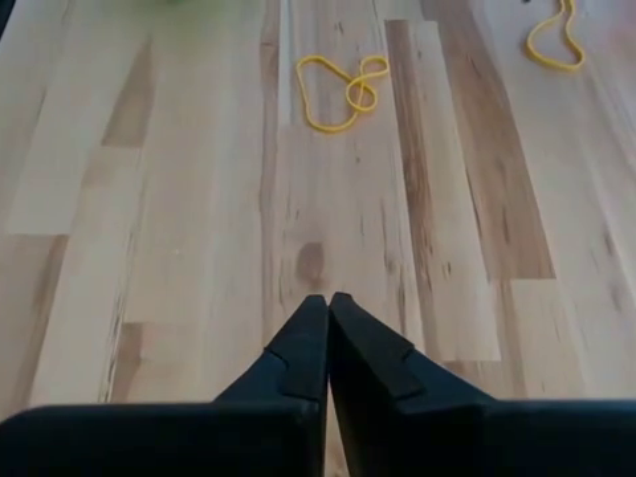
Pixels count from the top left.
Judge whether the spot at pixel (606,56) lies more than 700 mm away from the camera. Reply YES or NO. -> NO
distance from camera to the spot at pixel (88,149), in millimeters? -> 292 mm
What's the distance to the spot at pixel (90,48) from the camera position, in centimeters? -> 33.2 cm
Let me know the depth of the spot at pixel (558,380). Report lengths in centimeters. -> 24.9 cm
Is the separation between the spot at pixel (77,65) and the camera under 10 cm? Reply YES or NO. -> NO
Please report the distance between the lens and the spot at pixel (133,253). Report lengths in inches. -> 10.3 in
